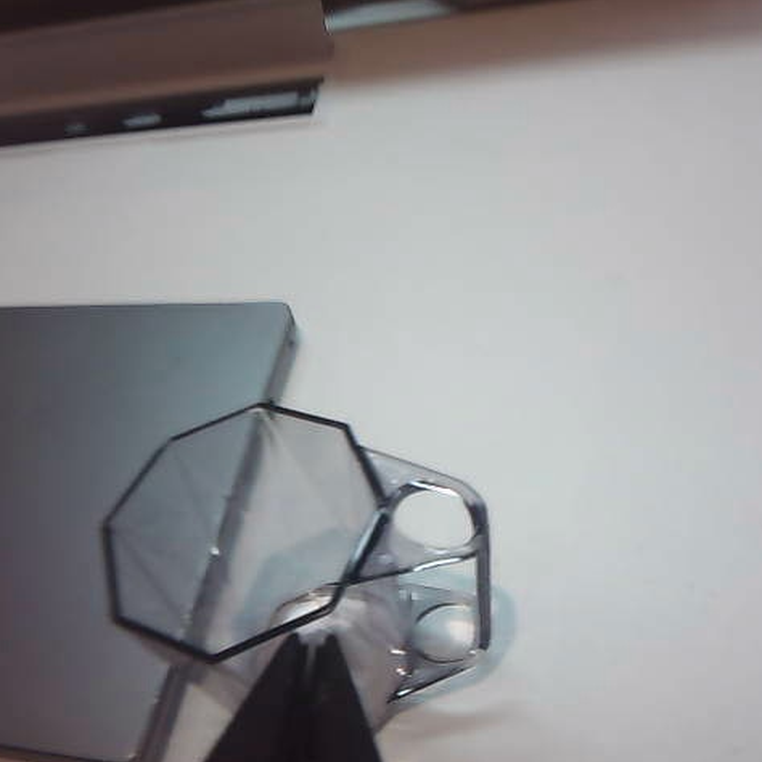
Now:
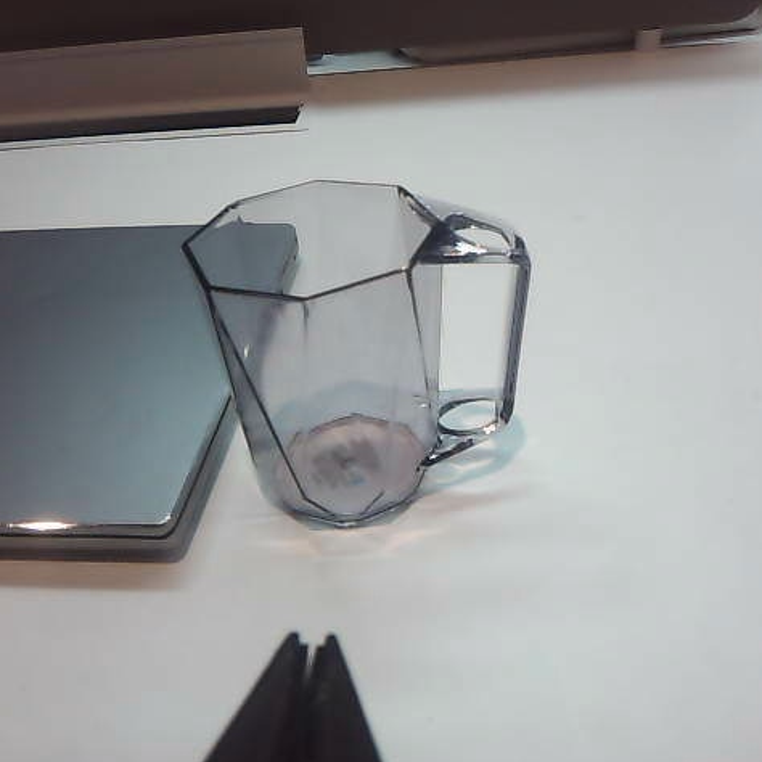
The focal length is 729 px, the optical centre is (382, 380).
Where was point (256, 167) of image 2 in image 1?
[266, 186]
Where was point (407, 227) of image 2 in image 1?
[355, 489]
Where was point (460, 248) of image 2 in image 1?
[399, 564]
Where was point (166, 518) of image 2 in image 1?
[130, 755]
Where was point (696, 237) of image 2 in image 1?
[753, 312]
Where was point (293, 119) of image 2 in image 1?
[309, 108]
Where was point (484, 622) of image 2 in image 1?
out of view
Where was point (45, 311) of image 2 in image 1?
[35, 432]
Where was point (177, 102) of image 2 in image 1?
[191, 77]
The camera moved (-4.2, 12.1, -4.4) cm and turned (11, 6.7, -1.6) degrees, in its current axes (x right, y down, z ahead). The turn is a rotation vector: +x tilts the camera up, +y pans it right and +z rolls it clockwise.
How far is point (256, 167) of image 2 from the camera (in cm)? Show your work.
In image 1: (266, 186)
Lens distortion: small
With the camera's turn undone = (266, 186) rotated by (-11, -6.7, 1.6) degrees = (185, 323)
Shift in y = 323 - 167 = 156 px
Pixels from centre = 323 - 380 = -57 px
Depth = (focal length × move down - pixels from centre × move ahead) / shift = (729 × 12.1 - (-57) × (-4.4)) / 156 = (8820.9 - 250.8) / 156 = 8570.1 / 156 = 54.9 cm
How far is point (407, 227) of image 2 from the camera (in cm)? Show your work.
In image 1: (355, 489)
Lens distortion: small
With the camera's turn undone = (355, 489) rotated by (-11, -6.7, 1.6) degrees = (260, 638)
Shift in y = 638 - 227 = 411 px
Pixels from centre = 638 - 380 = 258 px
Depth = (focal length × move down - pixels from centre × move ahead) / shift = (729 × 12.1 - 258 × (-4.4)) / 411 = (8820.9 - (-1135.2)) / 411 = 9956.1 / 411 = 24.2 cm
